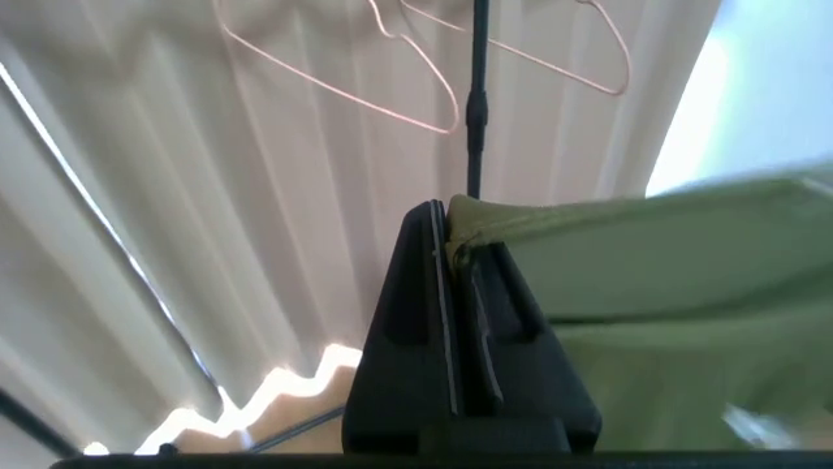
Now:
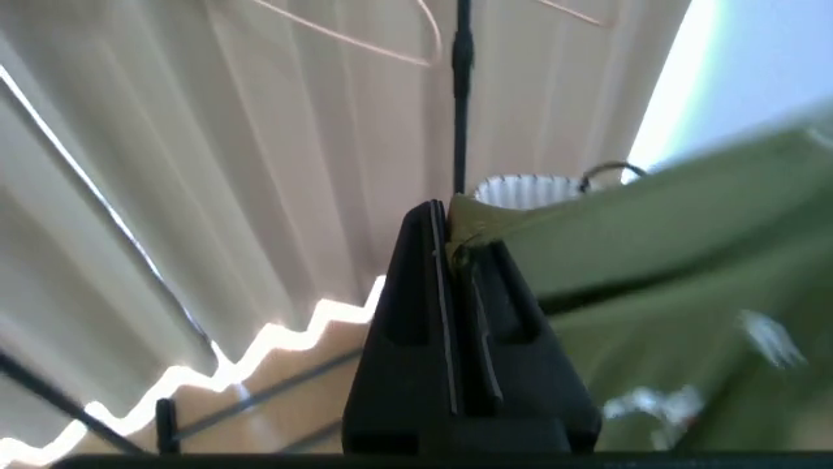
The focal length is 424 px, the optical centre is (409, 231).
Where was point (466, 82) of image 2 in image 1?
[480, 138]
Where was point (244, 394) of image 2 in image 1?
[247, 441]
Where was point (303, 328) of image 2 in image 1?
[311, 374]
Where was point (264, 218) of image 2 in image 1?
[277, 263]
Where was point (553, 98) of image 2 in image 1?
[564, 148]
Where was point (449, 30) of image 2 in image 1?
[464, 91]
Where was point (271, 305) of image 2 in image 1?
[280, 349]
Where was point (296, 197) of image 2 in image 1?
[309, 242]
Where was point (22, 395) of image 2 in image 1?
[24, 438]
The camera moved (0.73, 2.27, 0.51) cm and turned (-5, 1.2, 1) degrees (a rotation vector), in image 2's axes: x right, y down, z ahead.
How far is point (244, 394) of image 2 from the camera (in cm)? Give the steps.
Match in image 1: (247, 441)
Lens distortion: small
With the camera's turn undone = (247, 441) rotated by (5, -1.2, -1) degrees = (246, 401)
Disparity in y = 401 - 394 = 7 px, too small to triangulate
Estimated depth: about 108.0 cm
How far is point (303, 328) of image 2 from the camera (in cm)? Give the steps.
Match in image 1: (311, 374)
Lens distortion: small
With the camera's turn undone = (311, 374) rotated by (5, -1.2, -1) degrees = (306, 336)
Disparity in y = 336 - 328 = 8 px, too small to triangulate
Estimated depth: about 117.3 cm
